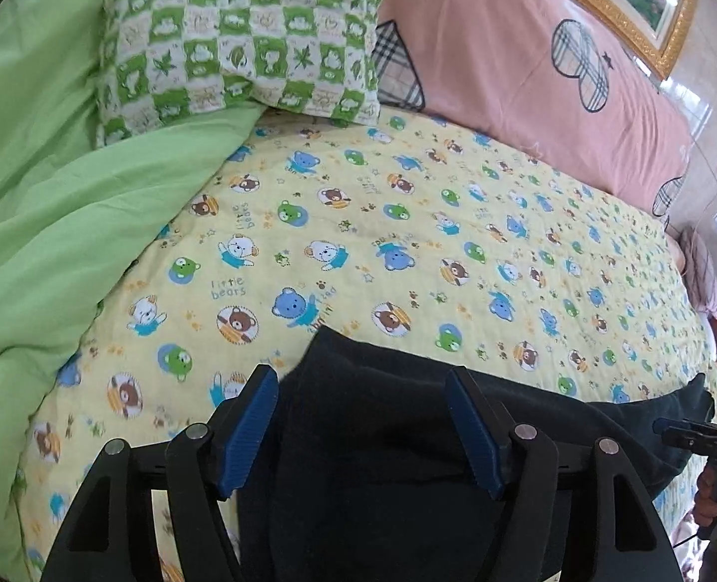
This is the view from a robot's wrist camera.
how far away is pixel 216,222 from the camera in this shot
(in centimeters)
25.5 cm
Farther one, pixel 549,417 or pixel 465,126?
pixel 465,126
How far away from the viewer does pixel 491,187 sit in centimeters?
38.5 cm
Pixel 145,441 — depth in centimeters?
14.7 cm
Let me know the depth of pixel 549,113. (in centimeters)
39.7 cm
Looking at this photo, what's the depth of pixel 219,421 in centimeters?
7.8 cm
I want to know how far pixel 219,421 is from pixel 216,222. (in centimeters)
22.2 cm
